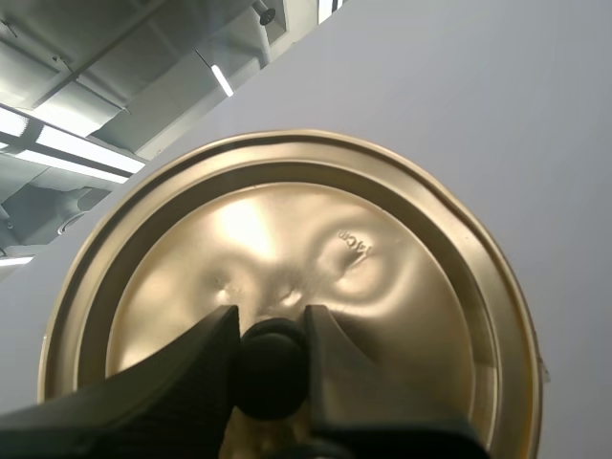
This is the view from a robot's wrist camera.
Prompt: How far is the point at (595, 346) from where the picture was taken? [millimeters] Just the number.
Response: 265

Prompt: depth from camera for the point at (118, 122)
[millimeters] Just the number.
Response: 1676

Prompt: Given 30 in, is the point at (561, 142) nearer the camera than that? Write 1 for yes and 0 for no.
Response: 1

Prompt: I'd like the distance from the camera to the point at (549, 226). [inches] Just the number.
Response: 10.9

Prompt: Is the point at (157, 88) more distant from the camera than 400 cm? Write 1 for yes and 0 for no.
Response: 0

